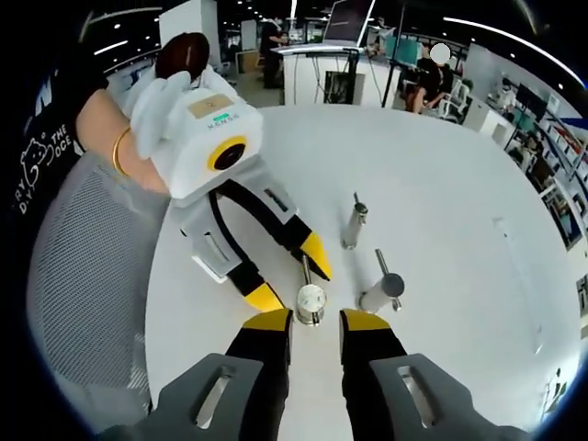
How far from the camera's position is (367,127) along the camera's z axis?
0.392m

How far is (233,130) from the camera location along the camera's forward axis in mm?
86

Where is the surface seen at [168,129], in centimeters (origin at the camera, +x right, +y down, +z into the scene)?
(-7.8, -5.4, 8.0)

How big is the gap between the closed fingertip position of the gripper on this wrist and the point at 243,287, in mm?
53

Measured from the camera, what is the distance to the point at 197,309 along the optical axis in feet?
0.551

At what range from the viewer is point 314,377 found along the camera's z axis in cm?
13.6

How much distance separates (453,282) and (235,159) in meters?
0.264

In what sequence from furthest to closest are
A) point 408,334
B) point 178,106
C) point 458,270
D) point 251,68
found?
1. point 251,68
2. point 458,270
3. point 408,334
4. point 178,106

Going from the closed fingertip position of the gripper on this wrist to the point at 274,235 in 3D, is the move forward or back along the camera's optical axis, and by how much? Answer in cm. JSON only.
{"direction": "forward", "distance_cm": 3.8}

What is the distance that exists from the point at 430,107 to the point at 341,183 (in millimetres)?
2186

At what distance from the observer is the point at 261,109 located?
445mm

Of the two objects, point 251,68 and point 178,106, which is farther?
point 251,68

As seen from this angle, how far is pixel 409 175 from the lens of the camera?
295 millimetres

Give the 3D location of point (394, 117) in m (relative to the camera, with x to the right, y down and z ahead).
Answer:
(0.250, -0.305, 0.452)

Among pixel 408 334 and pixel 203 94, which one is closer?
pixel 203 94

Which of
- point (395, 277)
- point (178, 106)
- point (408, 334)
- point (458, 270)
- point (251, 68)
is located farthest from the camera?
point (251, 68)

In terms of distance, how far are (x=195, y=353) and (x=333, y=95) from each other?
105.03 inches

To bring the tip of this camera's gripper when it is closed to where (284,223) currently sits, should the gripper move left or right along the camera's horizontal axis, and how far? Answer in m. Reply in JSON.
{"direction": "left", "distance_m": 0.022}

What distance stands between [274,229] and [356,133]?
0.313m

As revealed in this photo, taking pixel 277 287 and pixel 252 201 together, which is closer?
pixel 252 201

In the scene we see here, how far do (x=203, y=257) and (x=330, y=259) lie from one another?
0.130m

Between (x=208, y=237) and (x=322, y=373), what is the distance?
0.496 feet

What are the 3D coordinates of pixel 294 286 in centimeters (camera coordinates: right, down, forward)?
(-1.2, 6.1, 18.9)

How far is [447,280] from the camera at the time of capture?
18.7cm

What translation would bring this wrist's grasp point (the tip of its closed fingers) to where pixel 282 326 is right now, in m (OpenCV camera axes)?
(-0.016, -0.010, -0.037)

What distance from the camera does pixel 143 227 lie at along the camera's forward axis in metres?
0.219

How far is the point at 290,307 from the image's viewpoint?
17.6cm
